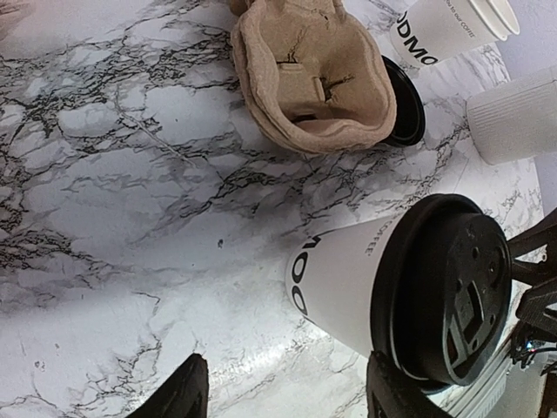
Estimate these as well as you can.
Q1. Which way along the left-right axis of the frame is the ribbed white cylinder near 511,117 from the hand?
A1. right

Q2. Seen from the wrist camera, is moving the black lid near 409,131 toward the ribbed white cylinder near 511,117 a move to the right or to the left?
A2. right

Q3. In the image, going from the lidless white cup near 433,30 to the black lid near 409,131, is the direction up or down?
A3. down

Q4. To move away from the ribbed white cylinder near 511,117, should the gripper go up or down in the image?
A4. down

Q5. Which horizontal direction in the frame should the gripper slide to get away from the lidless white cup near 433,30?
A5. left

